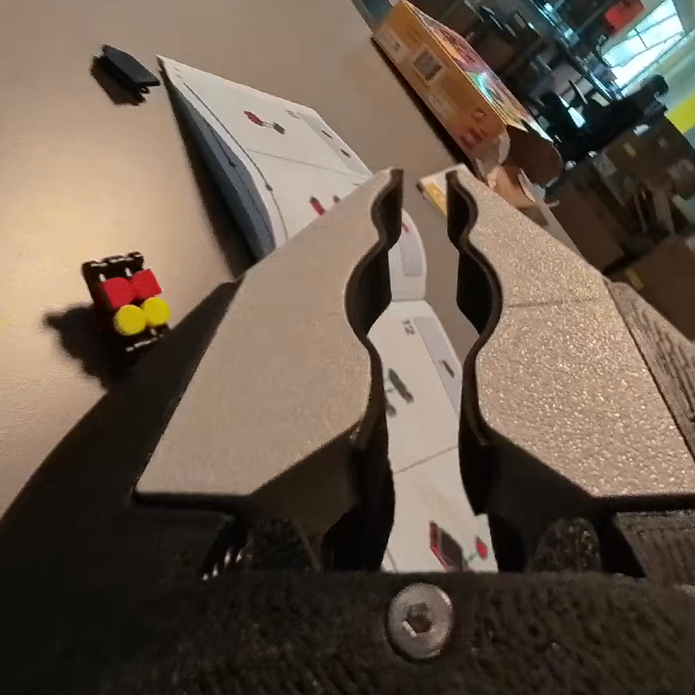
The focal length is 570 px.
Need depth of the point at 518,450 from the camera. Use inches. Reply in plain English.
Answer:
Looking through the camera, the point at 518,450 is about 2.8 inches away.
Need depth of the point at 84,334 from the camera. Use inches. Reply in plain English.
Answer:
Looking through the camera, the point at 84,334 is about 6.5 inches away.
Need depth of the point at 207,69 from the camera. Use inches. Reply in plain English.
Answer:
Looking through the camera, the point at 207,69 is about 10.6 inches away.
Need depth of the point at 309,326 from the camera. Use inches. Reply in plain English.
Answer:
Looking through the camera, the point at 309,326 is about 3.6 inches away.
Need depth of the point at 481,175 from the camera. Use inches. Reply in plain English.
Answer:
Looking through the camera, the point at 481,175 is about 17.5 inches away.
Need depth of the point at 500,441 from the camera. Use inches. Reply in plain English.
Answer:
Looking through the camera, the point at 500,441 is about 2.8 inches away.
